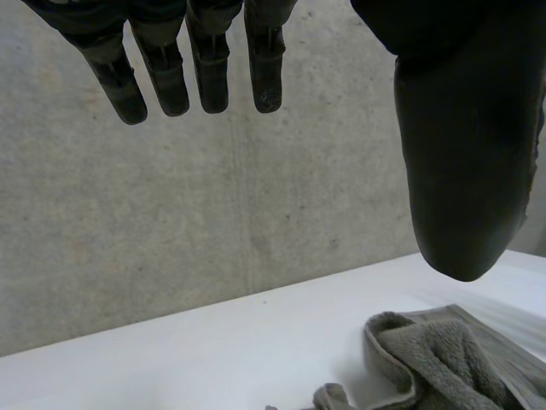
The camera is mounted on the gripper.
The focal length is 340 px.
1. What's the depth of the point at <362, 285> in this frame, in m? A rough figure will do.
0.73 metres.
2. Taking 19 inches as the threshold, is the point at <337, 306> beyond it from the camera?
Yes.
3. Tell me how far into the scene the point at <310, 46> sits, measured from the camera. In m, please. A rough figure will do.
0.71 metres.
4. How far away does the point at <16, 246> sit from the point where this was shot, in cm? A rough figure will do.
54 centimetres.
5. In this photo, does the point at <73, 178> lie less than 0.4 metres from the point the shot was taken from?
No.
